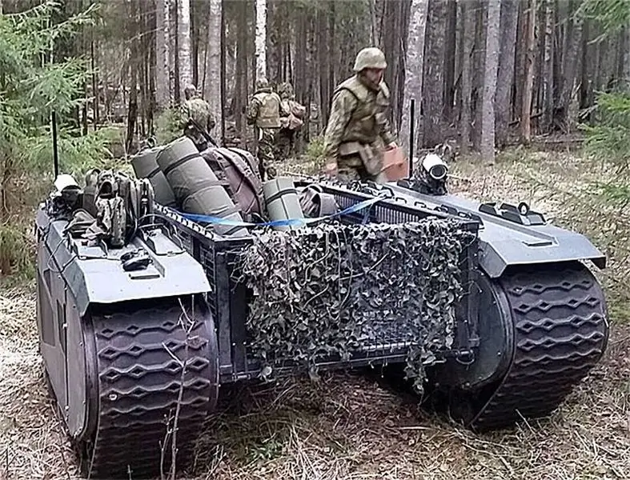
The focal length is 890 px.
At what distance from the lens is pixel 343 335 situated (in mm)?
3906

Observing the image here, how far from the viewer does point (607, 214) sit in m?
6.43

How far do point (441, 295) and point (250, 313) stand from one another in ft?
2.96

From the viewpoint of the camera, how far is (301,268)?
12.4ft

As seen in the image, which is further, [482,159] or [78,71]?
[482,159]

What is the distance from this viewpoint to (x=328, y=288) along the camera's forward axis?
3848 mm

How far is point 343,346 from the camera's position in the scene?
3914 millimetres

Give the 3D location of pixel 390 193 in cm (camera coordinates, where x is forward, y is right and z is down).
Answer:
(540, 46, -28)

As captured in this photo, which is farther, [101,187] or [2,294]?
[2,294]

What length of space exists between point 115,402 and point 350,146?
3710 millimetres

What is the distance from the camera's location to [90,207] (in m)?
4.56

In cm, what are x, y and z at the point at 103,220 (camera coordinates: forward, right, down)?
(402, -96, -9)

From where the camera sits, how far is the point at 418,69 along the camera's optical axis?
1496 cm

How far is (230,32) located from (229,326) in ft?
77.7

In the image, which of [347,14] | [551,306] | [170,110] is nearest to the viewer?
[551,306]

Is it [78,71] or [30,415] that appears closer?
[30,415]

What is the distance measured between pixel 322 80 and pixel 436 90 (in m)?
5.59

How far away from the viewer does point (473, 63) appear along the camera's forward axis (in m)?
27.4

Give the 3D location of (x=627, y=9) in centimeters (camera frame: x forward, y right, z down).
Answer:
(611, 215, -159)

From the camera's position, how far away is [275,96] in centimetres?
1670

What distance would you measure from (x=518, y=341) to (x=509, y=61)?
1693cm

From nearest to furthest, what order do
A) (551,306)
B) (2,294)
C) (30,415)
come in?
(551,306), (30,415), (2,294)

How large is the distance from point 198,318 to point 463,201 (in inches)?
88.1
